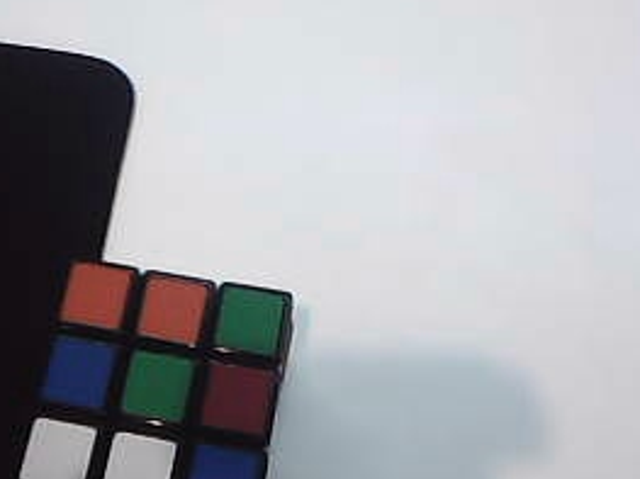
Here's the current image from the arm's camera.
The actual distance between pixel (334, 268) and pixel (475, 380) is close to 5.2 centimetres.
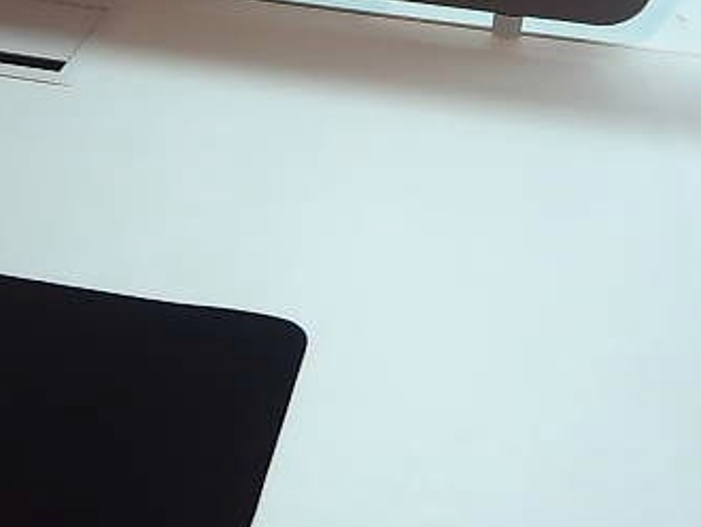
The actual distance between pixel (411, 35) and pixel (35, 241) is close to 34.3 centimetres.
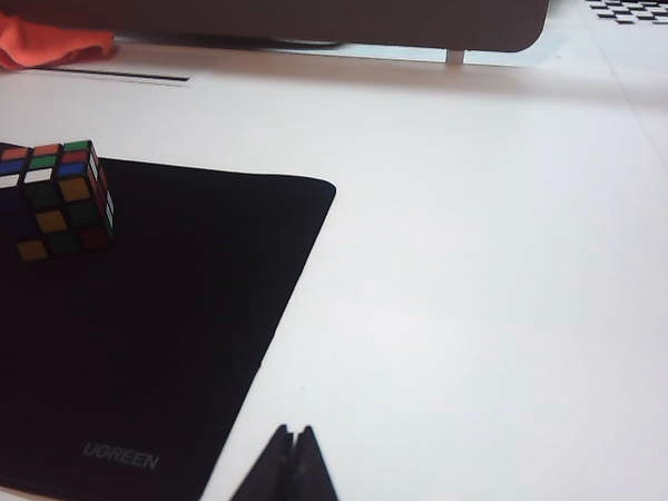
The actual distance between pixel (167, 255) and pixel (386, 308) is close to 15.5 centimetres.
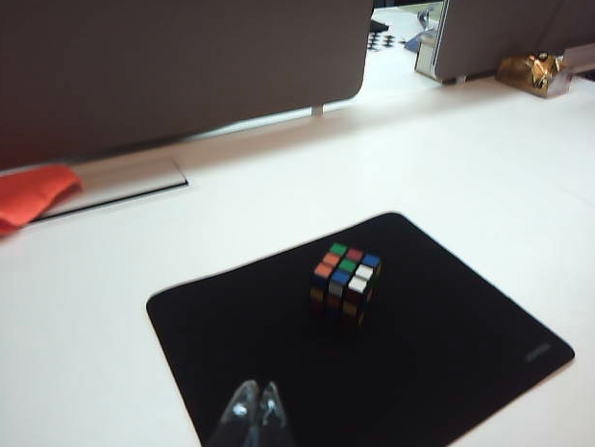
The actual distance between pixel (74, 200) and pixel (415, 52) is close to 99.5 centimetres.
